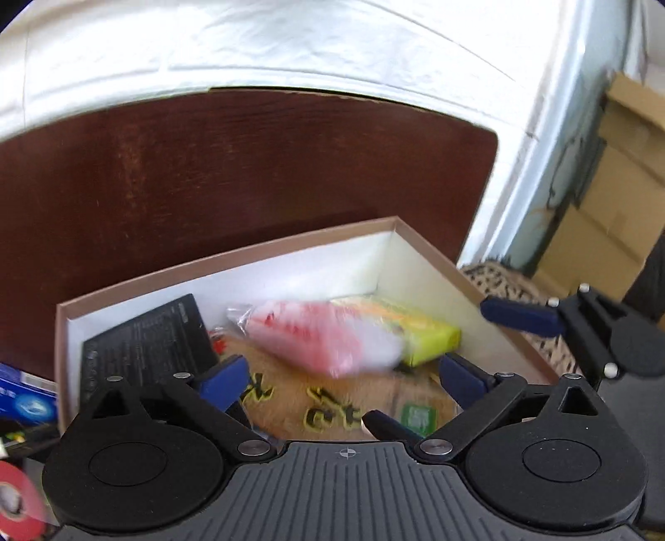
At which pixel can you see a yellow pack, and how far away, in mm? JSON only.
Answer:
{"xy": [420, 333], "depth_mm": 244}

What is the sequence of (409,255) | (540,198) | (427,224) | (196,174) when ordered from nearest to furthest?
(196,174) → (409,255) → (427,224) → (540,198)

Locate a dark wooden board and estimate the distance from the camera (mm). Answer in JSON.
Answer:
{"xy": [208, 175], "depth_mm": 175}

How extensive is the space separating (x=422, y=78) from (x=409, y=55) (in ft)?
0.112

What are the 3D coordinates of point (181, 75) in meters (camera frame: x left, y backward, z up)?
(0.106, -0.146, 0.133)

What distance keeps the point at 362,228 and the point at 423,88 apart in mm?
171

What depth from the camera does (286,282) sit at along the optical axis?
257 mm

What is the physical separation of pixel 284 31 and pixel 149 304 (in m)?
0.216

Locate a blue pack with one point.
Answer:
[25,395]

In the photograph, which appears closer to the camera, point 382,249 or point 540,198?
point 382,249

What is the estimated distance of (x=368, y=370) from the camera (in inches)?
8.24

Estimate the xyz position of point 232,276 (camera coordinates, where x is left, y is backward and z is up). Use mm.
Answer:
(84, -220, 4)

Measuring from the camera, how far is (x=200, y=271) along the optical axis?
20.0 centimetres

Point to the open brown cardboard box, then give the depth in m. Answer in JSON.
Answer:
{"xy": [233, 256], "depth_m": 0.211}

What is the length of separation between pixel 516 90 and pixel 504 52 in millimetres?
86

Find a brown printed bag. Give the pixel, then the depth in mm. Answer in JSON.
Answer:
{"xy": [333, 400], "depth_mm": 189}

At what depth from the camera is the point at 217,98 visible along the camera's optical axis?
0.148 metres

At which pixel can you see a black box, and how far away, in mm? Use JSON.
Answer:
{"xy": [146, 354], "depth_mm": 155}

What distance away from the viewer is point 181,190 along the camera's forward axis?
169 mm

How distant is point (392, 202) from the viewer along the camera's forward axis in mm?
293

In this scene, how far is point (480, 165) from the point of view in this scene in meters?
0.345

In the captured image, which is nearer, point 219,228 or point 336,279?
point 219,228

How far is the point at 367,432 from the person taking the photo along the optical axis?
172 millimetres
